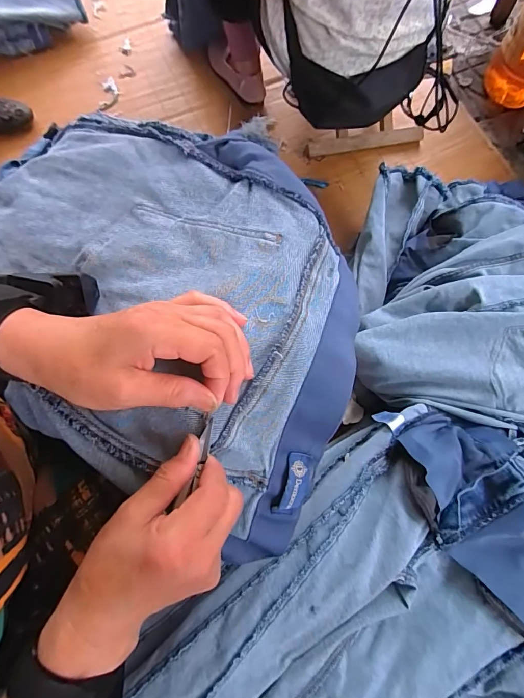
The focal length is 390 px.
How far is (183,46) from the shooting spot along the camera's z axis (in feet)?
3.363

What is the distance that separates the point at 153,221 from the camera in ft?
1.144

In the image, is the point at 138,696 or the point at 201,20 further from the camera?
the point at 201,20

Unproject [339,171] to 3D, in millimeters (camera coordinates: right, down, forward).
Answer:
(184, -411, 921)

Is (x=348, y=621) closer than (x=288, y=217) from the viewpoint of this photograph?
No

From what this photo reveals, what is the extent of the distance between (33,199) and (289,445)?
1.027ft

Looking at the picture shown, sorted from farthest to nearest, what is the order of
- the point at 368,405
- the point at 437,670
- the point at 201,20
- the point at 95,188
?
the point at 201,20 → the point at 368,405 → the point at 437,670 → the point at 95,188

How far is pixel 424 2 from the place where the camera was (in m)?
0.627

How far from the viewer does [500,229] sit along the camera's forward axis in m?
0.652

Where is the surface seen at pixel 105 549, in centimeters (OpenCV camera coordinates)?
(-9.8, 12.7, 24.5)

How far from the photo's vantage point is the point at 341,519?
50.1cm

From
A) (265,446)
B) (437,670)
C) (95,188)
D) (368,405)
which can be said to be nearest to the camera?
(265,446)

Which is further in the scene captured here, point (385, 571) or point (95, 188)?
point (385, 571)

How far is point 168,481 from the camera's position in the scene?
0.863ft

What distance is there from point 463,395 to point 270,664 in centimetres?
45.2

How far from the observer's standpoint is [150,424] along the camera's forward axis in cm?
29.1

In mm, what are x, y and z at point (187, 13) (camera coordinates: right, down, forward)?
(-166, -756, 930)

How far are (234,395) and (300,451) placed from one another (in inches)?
3.30

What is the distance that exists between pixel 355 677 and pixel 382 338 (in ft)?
1.480

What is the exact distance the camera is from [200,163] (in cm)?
35.8

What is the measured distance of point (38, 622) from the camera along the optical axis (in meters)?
0.252

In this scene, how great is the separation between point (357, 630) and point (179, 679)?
222 mm

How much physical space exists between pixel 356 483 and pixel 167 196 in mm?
417
